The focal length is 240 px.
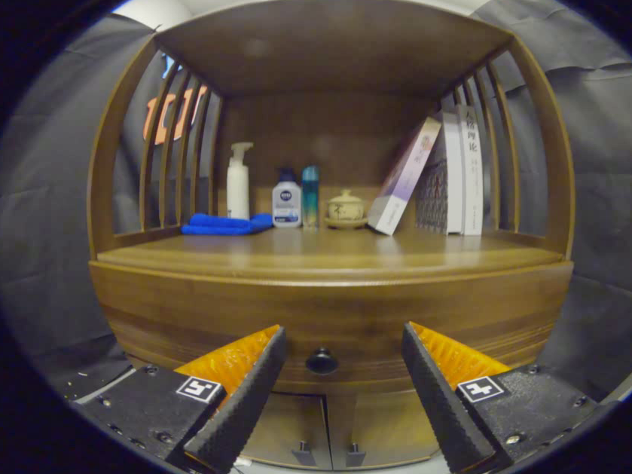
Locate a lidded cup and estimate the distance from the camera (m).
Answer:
(346, 208), 0.483 m

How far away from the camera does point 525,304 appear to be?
14.8cm

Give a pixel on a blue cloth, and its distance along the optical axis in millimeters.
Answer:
[224, 224], 399 millimeters

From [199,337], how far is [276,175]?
474mm

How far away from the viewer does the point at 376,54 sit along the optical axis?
0.988 ft

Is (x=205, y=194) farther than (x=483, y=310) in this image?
Yes

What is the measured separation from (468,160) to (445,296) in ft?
1.010

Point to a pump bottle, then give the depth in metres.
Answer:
[238,181], 0.490 metres

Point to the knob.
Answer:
(322, 362)

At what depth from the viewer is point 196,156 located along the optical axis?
438 millimetres

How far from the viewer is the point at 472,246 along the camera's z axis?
0.243m

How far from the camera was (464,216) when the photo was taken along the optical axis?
0.341 meters

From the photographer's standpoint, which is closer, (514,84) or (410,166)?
(410,166)

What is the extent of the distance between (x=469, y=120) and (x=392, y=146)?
0.772 feet

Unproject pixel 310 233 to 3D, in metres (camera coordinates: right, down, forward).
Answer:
(-0.009, -0.006, 0.405)

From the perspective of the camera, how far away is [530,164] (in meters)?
0.614

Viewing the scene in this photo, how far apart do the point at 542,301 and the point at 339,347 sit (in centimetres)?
20.0

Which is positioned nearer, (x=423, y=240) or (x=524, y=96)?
(x=423, y=240)

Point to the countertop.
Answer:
(334, 255)

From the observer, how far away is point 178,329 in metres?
0.172

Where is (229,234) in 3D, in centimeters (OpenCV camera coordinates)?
(-14.5, -0.4, 38.8)

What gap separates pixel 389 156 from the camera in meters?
0.542

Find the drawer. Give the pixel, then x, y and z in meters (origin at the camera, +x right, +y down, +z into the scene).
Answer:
[334, 318], at (0.011, 0.065, 0.159)
